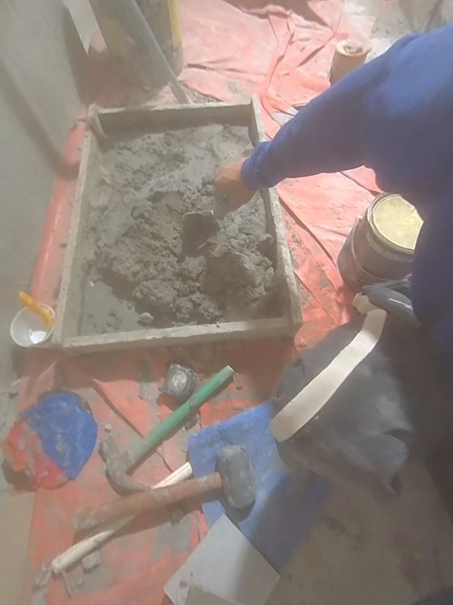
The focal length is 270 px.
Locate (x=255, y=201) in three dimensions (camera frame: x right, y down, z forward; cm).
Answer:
(7.9, -27.4, 74.2)

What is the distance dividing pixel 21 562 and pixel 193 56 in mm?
1577

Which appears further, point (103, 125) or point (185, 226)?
point (103, 125)

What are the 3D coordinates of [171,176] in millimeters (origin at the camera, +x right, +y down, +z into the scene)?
(-163, -375, 825)

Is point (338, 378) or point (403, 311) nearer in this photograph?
point (338, 378)

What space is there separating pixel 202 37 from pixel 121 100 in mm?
469

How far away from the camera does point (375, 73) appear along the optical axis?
0.302 m

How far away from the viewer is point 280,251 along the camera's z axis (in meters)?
0.629

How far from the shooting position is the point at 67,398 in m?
0.615

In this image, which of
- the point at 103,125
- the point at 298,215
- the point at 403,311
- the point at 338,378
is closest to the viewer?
the point at 338,378

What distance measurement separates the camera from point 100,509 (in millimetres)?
505

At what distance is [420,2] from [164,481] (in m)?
1.890

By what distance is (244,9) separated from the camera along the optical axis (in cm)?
125.8

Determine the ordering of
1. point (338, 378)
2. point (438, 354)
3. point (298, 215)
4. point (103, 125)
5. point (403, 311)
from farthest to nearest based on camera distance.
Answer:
point (103, 125) > point (298, 215) > point (403, 311) > point (438, 354) > point (338, 378)

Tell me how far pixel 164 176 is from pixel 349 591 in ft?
3.460

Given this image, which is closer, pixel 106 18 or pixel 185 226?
pixel 185 226

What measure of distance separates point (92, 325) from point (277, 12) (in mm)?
1481

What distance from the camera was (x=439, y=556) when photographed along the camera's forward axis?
0.487 m

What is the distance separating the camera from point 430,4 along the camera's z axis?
1.057 meters

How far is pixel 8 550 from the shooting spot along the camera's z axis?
1.587ft

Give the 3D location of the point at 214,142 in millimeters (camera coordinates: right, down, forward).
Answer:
(-36, -507, 876)

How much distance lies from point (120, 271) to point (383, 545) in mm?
783

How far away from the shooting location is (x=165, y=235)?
737mm
